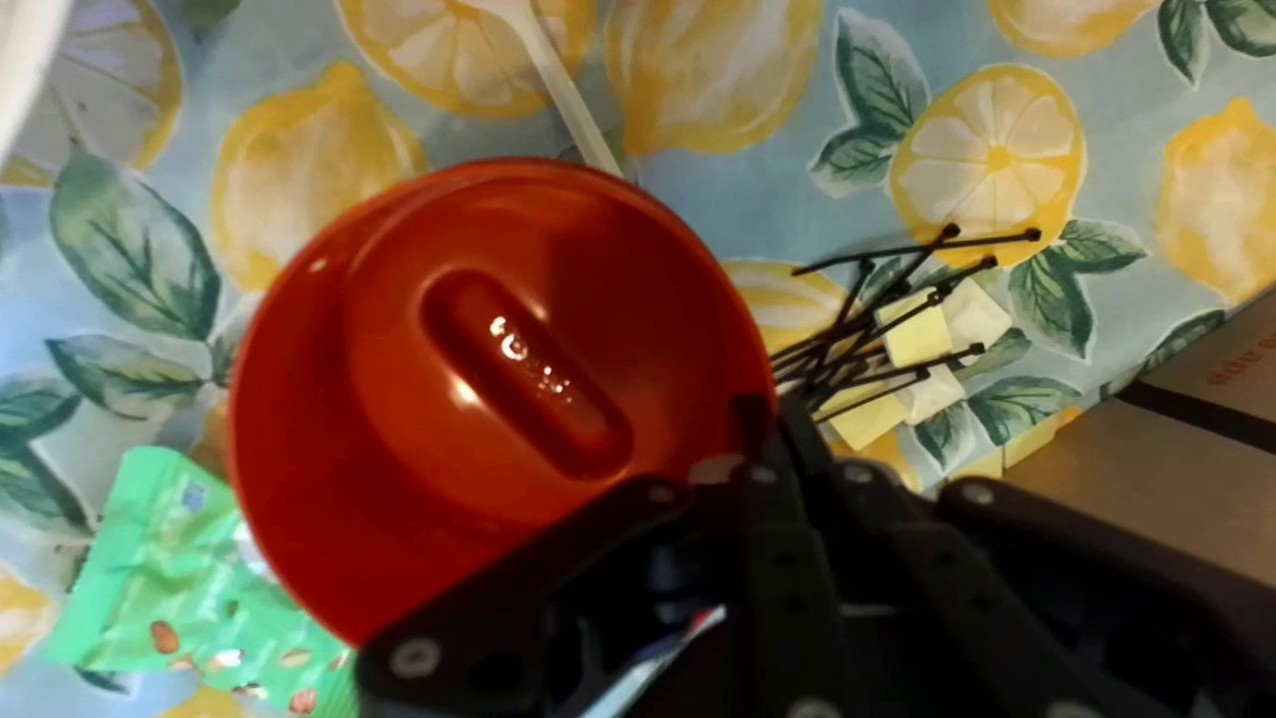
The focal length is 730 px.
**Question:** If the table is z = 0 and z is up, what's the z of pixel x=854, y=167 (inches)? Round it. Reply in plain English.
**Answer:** Measured up from the table, pixel x=854, y=167 is at 0 inches.

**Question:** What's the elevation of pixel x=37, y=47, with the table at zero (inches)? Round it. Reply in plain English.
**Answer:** Measured up from the table, pixel x=37, y=47 is at 3 inches.

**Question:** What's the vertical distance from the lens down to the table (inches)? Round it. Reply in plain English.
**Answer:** The lens's height over the table is 10 inches.

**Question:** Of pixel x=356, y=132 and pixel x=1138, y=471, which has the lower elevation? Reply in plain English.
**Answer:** The one that's lower is pixel x=356, y=132.

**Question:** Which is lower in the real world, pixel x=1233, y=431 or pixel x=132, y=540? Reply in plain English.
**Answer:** The one that's lower is pixel x=132, y=540.

